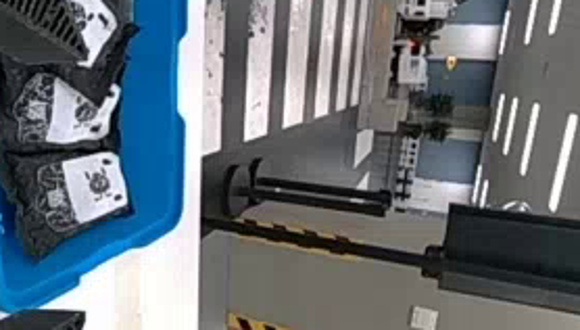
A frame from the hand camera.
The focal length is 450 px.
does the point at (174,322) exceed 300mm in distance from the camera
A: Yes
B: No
A
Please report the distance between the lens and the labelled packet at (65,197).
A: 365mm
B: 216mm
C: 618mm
A
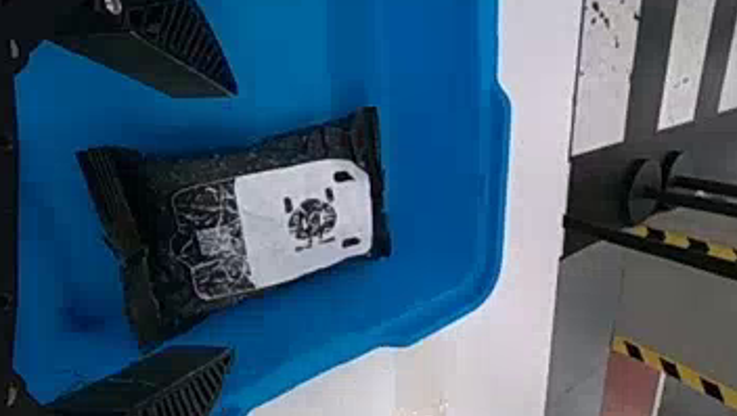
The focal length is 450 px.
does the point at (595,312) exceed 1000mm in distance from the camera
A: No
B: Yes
B
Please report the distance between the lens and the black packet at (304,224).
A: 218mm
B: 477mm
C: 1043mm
A
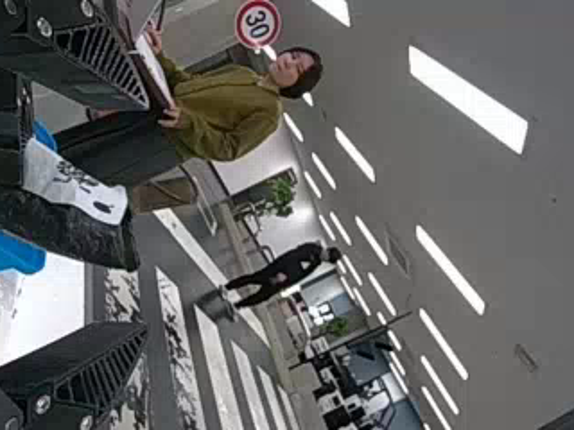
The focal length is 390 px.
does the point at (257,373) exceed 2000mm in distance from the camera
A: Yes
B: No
A
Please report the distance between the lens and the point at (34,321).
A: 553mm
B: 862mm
A
